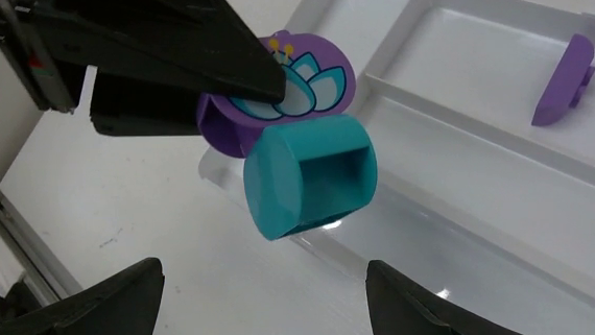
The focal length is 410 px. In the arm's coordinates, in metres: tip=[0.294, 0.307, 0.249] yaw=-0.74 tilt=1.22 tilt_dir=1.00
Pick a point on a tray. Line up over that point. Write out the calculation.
Tray: at (485, 209)
Going straight down, the gripper lands at: (389, 314)
Error right in the image ≈ 0.085 m
Error up in the image ≈ 0.079 m
Image right, in the arm's axes = (cos(yaw), sin(yaw)) = (cos(-0.74), sin(-0.74)) = (0.738, -0.674)
Image up, in the arm's axes = (-sin(yaw), cos(yaw)) = (0.674, 0.738)
Move = error right · image right + error up · image up = 0.085 · (0.738, -0.674) + 0.079 · (0.674, 0.738) = (0.116, 0.001) m
Goal = tip + move = (0.294, 0.307) + (0.116, 0.001) = (0.410, 0.308) m
Length of the move = √(0.116² + 0.001²) = 0.116 m
Lined up already (within 0.02 m)? 0.116 ≥ 0.02, so no
